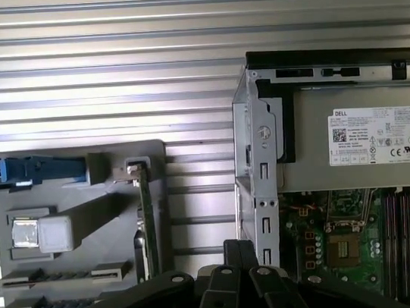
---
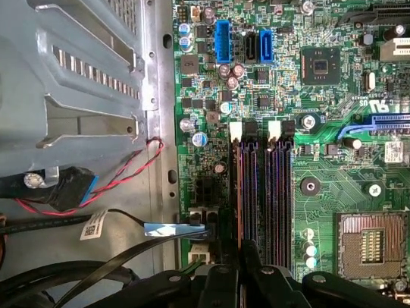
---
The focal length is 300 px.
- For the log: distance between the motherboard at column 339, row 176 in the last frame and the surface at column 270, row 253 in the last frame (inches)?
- About 2.5 inches.
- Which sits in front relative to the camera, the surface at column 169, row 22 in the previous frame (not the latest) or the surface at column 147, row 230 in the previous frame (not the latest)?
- The surface at column 147, row 230 in the previous frame (not the latest).
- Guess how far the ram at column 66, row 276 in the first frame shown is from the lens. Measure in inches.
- That's 14.5 inches.
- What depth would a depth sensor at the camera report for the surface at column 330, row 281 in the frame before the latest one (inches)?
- 4.1 inches, roughly.
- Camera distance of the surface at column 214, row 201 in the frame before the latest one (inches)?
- Roughly 14.8 inches from the viewpoint.
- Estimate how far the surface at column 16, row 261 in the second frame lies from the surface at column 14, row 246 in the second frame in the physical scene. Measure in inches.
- roughly 0.4 inches
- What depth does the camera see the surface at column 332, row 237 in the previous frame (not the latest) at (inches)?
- 14.1 inches or so.
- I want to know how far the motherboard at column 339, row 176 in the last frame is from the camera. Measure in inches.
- Estimated at 7.0 inches.
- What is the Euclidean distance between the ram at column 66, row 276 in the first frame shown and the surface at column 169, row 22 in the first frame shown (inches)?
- Looks like 13.3 inches.
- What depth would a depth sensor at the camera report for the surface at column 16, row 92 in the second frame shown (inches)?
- The camera is 2.6 inches from the surface at column 16, row 92 in the second frame shown.
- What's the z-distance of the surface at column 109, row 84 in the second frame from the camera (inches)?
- Somewhere near 5.0 inches.
